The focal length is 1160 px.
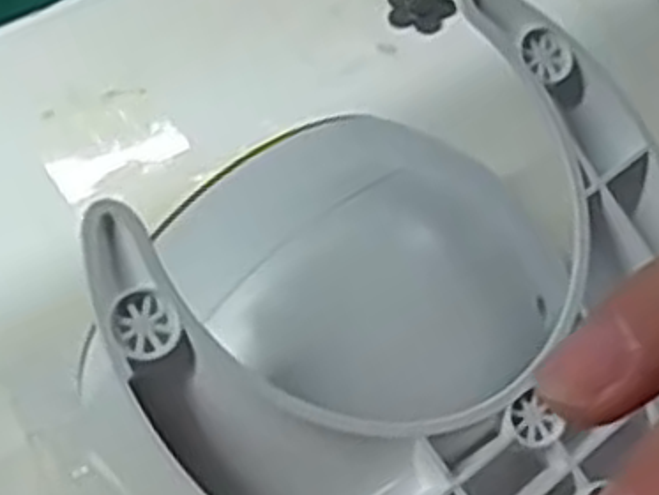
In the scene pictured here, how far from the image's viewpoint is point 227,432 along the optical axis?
0.20 m

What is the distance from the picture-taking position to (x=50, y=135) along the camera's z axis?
426mm

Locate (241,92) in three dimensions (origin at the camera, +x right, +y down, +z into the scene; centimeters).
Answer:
(-3.1, -5.6, 43.3)

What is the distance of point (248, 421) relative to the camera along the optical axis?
20.3 cm

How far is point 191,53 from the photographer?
1.471 ft

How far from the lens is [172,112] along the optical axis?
428 mm

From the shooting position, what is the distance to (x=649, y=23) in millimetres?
437

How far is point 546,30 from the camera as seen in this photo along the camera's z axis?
23.2cm

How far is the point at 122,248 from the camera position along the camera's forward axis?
0.656ft

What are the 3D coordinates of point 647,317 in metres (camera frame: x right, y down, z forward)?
(0.038, 0.008, 0.136)

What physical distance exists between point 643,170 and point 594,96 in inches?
0.73

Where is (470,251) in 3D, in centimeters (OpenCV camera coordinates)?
(3.0, 0.1, 24.0)

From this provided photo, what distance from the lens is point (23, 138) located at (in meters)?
0.43
